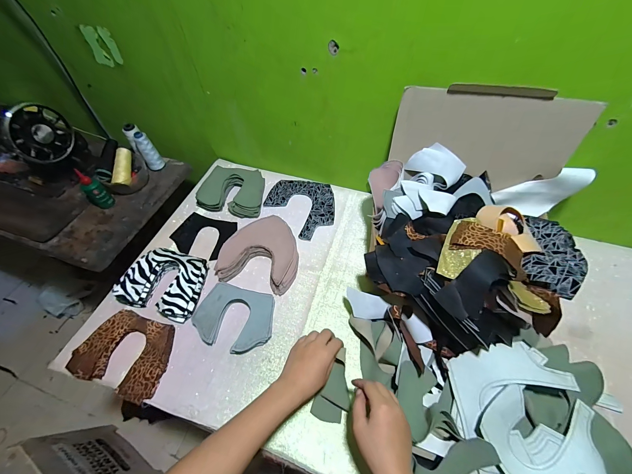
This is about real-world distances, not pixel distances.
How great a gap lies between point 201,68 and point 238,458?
28.45 inches

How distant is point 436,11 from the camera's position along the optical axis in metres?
0.437

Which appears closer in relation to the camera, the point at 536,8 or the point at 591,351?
the point at 536,8

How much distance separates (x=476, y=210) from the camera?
50.7 cm

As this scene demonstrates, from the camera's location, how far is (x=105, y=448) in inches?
34.67

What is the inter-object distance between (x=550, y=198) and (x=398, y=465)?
21.32 inches

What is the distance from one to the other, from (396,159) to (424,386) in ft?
1.413

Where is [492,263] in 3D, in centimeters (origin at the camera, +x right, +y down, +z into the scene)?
(26.5, 4.0, 40.9)

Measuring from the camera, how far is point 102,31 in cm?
60.7

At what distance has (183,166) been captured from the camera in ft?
2.722

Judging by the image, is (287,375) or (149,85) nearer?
(287,375)

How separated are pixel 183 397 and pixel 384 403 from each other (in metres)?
0.351

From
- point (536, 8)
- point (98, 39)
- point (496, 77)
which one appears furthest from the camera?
point (98, 39)

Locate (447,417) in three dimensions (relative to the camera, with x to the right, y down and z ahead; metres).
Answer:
(0.197, 0.270, 0.409)

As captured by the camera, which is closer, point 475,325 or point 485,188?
point 475,325

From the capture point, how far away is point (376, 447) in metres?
0.335

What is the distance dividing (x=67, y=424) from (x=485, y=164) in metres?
1.644

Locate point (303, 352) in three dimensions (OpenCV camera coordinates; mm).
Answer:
(-20, 182, 430)

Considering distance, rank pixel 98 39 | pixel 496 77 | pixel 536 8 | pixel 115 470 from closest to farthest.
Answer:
pixel 536 8 < pixel 496 77 < pixel 98 39 < pixel 115 470

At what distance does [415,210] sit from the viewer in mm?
537

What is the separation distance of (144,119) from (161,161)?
12.0 cm

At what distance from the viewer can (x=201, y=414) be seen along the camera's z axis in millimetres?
467

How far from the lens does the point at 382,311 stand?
1.679ft
